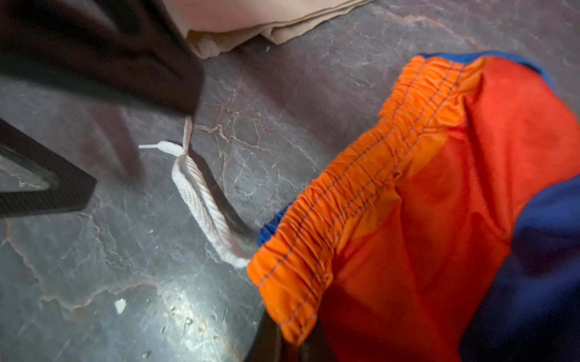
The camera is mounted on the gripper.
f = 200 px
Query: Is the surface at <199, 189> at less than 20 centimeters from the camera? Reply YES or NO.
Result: YES
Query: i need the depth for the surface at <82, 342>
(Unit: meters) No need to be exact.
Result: From where the picture was taken, the surface at <82, 342> is about 0.11 meters away.
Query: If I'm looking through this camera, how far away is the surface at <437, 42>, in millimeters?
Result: In this image, the depth of the surface at <437, 42> is roughly 166 millimeters.
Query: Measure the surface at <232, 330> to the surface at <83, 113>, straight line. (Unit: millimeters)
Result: The straight-line distance between the surface at <232, 330> and the surface at <83, 113> is 165 millimeters.
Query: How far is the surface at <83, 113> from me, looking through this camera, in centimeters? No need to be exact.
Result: Looking through the camera, the surface at <83, 113> is about 14 centimeters away.
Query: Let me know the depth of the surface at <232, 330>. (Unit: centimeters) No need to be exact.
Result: The distance from the camera to the surface at <232, 330> is 11 centimeters.
